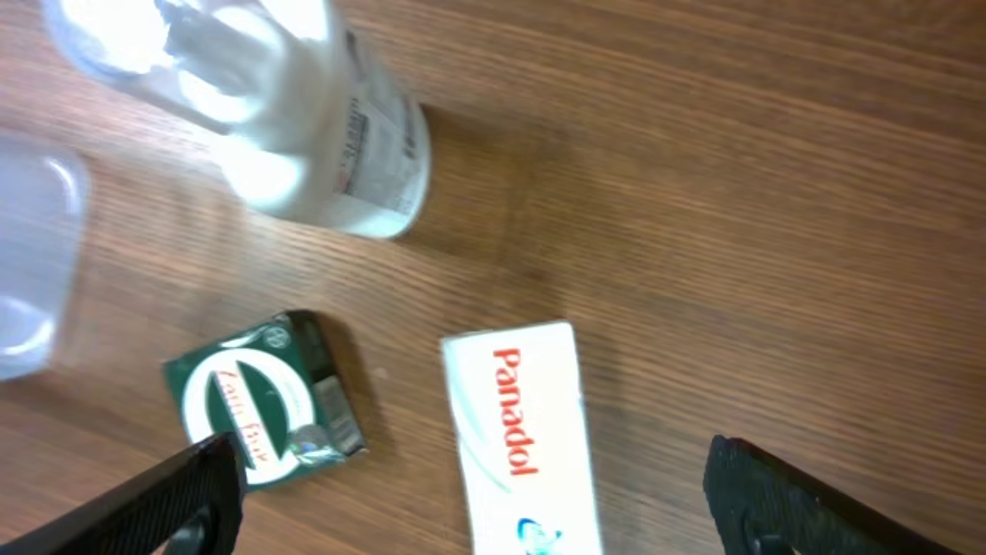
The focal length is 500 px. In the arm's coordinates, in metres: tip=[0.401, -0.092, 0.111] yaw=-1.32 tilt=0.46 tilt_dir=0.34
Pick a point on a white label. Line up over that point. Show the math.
White label: at (512, 369)
Spot straight below the gripper: (500, 376)
Offset right in the picture ≈ 0.005 m
Offset up in the picture ≈ 0.003 m
Picture right, in the arm's axes = (cos(yaw), sin(yaw)) = (cos(-1.32), sin(-1.32)) = (0.248, -0.969)
Picture up, in the arm's axes = (-sin(yaw), cos(yaw)) = (0.969, 0.248)
Move = offset right * picture right + offset up * picture up = 0.005 * (0.248, -0.969) + 0.003 * (0.969, 0.248) = (0.004, -0.004) m
New position = tip + move = (0.401, -0.092) + (0.004, -0.004) = (0.405, -0.096) m
Length of the move = sqrt(0.004^2 + (-0.004)^2) = 0.006 m
Lined up to begin with (within 0.02 m)? 0.006 < 0.02, so yes
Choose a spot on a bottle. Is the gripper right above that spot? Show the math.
Bottle: at (254, 67)
Spot straight below the gripper: (500, 376)
Offset right in the picture ≈ -0.050 m
Offset up in the picture ≈ 0.079 m
Picture right, in the arm's axes = (cos(yaw), sin(yaw)) = (cos(-1.32), sin(-1.32)) = (0.248, -0.969)
Picture up, in the arm's axes = (-sin(yaw), cos(yaw)) = (0.969, 0.248)
Move = offset right * picture right + offset up * picture up = -0.050 * (0.248, -0.969) + 0.079 * (0.969, 0.248) = (0.064, 0.068) m
New position = tip + move = (0.401, -0.092) + (0.064, 0.068) = (0.465, -0.024) m
Length of the move = sqrt(0.064^2 + 0.068^2) = 0.093 m
Lined up (within 0.02 m)? 0.093 >= 0.02, so no
